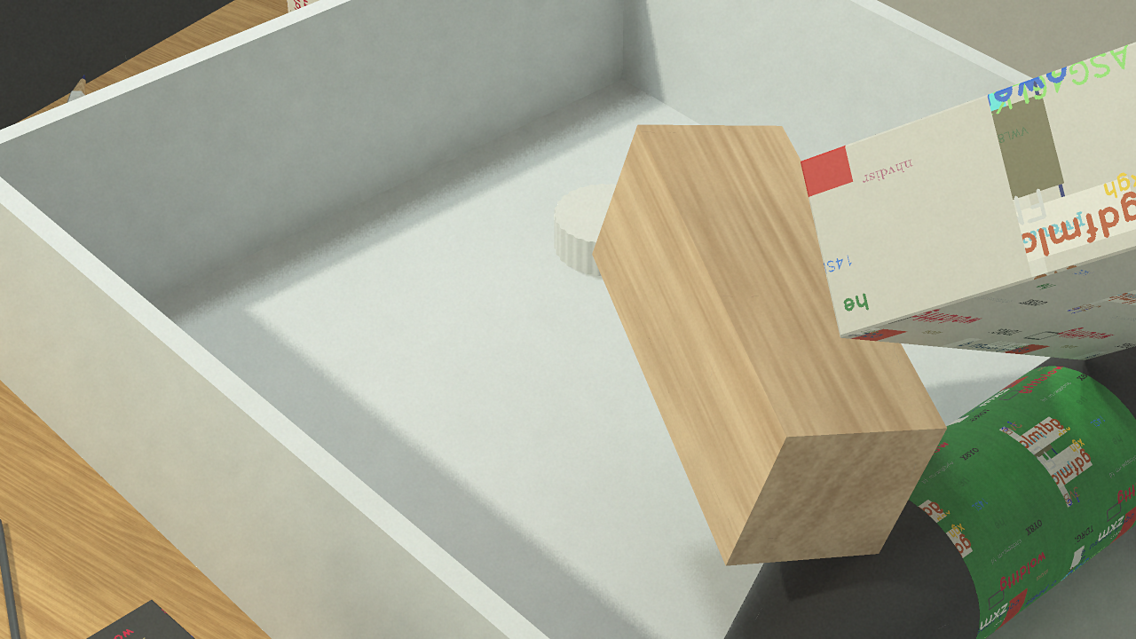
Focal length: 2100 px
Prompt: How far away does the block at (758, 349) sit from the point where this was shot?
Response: Approx. 73.1 cm.

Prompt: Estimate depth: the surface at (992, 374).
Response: Approx. 96.9 cm.

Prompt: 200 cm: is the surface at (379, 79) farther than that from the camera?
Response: No.

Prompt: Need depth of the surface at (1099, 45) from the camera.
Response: Approx. 303.0 cm.

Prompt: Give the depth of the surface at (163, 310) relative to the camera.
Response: Approx. 100.5 cm.

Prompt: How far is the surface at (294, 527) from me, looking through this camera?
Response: Approx. 77.8 cm.

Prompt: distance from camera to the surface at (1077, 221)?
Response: Approx. 63.5 cm.

